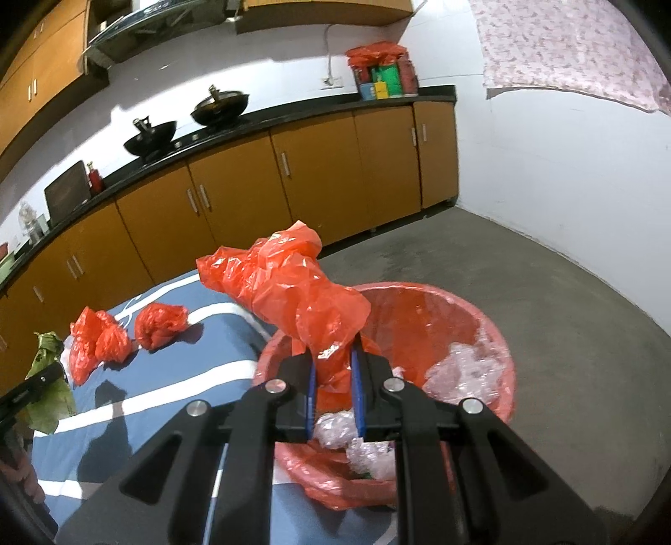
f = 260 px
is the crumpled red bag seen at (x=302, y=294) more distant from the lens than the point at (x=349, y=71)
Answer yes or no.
No
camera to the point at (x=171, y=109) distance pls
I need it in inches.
42.1 in
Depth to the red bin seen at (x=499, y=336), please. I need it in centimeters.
23.7 cm
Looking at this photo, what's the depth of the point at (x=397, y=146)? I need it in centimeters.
122.3 cm
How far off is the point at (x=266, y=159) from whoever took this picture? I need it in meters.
1.005 m
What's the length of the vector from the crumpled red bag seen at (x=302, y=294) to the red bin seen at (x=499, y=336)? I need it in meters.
0.242 m
